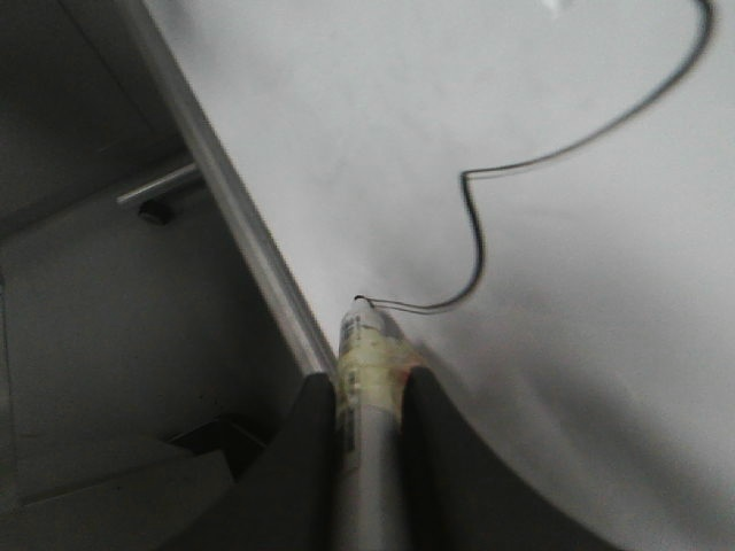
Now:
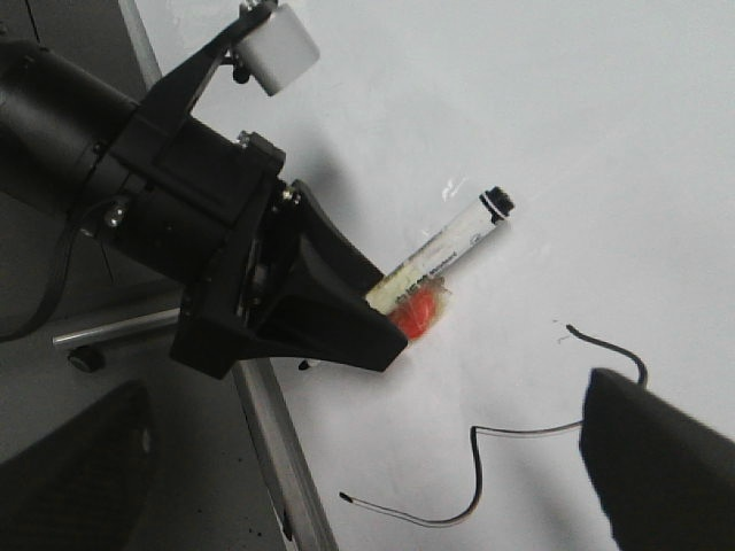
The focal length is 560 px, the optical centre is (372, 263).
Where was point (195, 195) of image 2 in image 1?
moved
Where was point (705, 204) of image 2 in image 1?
out of view
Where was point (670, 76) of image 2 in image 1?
out of view
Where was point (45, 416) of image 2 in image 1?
[135, 271]
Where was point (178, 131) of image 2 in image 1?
moved
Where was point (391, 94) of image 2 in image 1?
out of view
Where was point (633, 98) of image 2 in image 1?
out of view
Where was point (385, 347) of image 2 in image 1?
moved
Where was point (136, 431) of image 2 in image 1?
on the gripper
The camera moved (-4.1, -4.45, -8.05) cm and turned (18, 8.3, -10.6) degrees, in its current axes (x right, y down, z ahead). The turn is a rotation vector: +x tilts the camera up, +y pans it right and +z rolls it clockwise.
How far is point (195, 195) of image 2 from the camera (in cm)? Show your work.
Match in image 1: it moved, so can't triangulate
Depth by eye ≈ 21.3 cm
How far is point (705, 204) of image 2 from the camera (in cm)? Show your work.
Match in image 1: out of view, so can't triangulate
Depth by eye ≈ 22.6 cm
